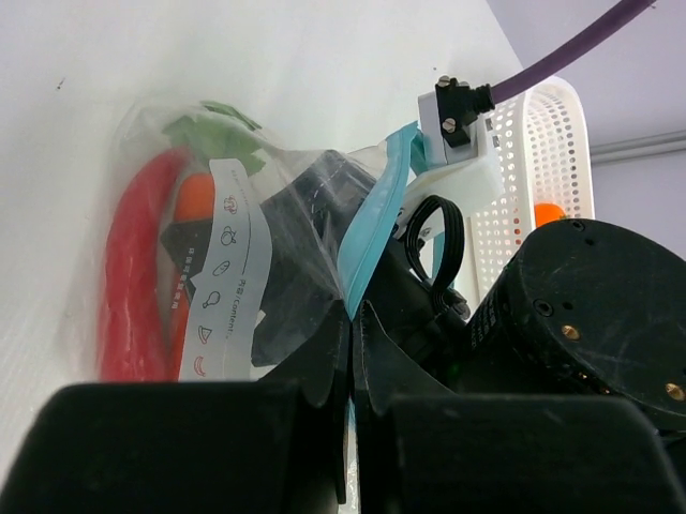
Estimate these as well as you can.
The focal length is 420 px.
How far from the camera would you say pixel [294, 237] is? Around 18.4 cm.
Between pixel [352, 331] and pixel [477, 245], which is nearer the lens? Pixel [352, 331].
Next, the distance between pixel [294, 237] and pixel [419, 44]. Around 34.9 cm.
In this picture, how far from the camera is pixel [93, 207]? Around 21.9 cm.
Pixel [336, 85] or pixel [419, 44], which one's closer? Pixel [336, 85].
